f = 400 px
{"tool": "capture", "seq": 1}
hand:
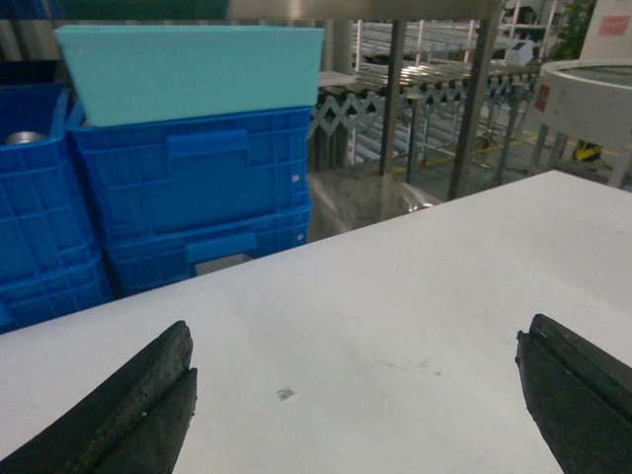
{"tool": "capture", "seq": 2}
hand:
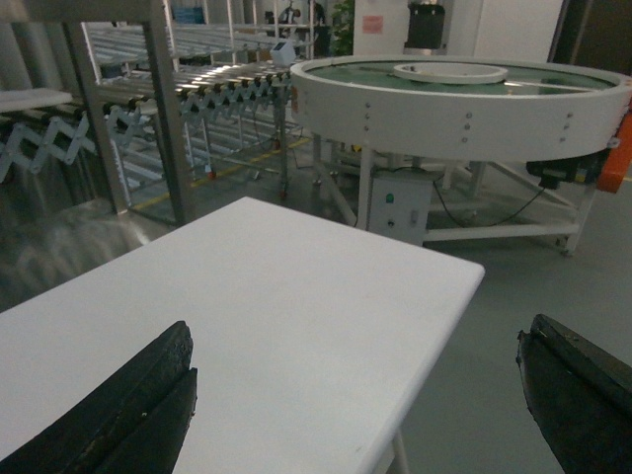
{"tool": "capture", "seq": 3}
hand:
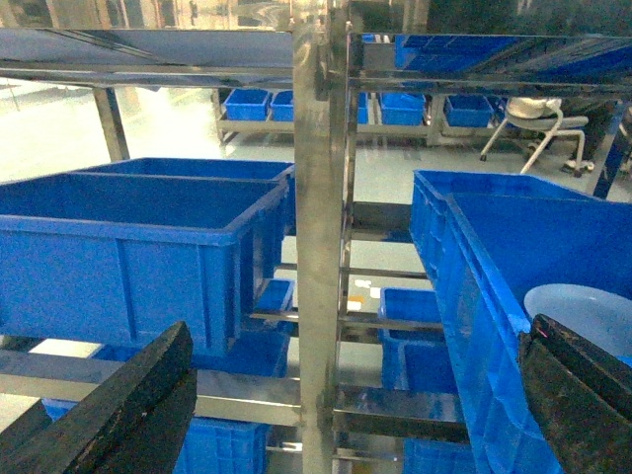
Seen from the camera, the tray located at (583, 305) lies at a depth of 638 millimetres.
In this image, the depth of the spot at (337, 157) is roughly 302 millimetres.
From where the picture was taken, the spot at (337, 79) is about 272 millimetres away.
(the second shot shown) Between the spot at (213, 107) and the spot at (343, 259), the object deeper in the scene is the spot at (213, 107).
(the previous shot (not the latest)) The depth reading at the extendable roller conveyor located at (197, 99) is 1898 millimetres.
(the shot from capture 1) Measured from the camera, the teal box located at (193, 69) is 481 millimetres away.
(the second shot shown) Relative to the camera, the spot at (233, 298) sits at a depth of 561 millimetres.
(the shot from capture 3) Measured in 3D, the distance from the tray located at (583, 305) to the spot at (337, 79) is 584 millimetres.
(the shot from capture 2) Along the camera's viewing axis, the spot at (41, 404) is 408 millimetres out.
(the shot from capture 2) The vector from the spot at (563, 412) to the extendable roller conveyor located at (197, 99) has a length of 2063 millimetres.
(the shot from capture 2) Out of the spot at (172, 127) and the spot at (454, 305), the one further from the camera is the spot at (172, 127).
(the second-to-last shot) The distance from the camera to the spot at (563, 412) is 88 millimetres.
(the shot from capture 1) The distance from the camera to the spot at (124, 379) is 79 millimetres.
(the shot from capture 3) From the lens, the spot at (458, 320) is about 509 millimetres away.
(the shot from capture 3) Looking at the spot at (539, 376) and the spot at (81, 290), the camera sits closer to the spot at (539, 376).
